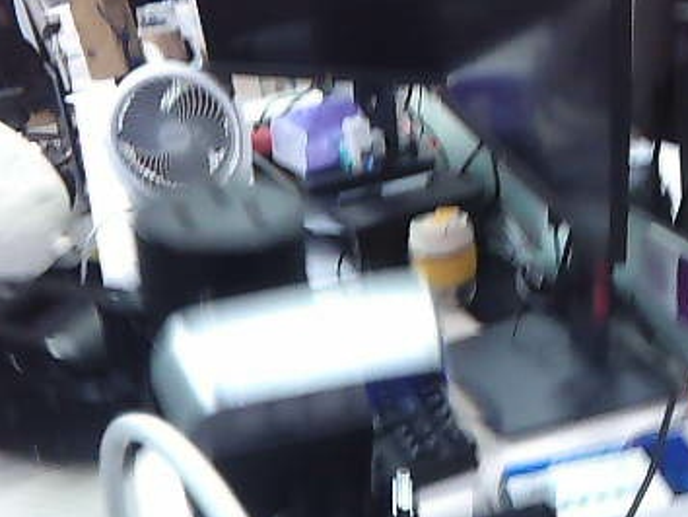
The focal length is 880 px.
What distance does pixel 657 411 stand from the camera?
0.913 m

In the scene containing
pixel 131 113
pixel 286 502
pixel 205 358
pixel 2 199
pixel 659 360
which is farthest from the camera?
pixel 2 199

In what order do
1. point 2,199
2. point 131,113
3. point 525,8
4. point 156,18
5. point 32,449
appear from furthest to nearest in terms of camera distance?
point 156,18, point 2,199, point 131,113, point 525,8, point 32,449

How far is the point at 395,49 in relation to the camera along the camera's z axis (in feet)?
4.066

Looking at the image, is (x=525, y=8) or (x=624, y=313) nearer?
(x=525, y=8)

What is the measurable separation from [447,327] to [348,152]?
13.72 inches

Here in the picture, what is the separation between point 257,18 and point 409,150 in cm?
30.5

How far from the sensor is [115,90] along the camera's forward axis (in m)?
1.393

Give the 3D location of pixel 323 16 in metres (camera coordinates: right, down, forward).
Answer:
(-0.027, -0.344, 1.305)

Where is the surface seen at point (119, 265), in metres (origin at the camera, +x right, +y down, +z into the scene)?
(-0.374, 0.013, 1.523)

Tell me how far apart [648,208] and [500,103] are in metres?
0.230

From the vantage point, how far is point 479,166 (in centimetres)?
132.1

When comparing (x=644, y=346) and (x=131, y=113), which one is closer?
(x=644, y=346)

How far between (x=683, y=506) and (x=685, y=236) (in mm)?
311

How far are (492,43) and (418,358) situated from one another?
0.735 metres

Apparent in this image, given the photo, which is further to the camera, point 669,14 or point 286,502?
point 669,14

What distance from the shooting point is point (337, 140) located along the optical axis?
4.521ft

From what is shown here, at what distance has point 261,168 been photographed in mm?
1555

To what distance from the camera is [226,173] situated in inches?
57.11

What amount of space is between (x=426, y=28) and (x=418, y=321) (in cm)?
100.7

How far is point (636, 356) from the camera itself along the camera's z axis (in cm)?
99.8

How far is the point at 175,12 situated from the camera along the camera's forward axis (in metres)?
2.390

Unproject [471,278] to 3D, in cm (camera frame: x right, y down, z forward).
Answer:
(17.3, 2.7, 119.3)
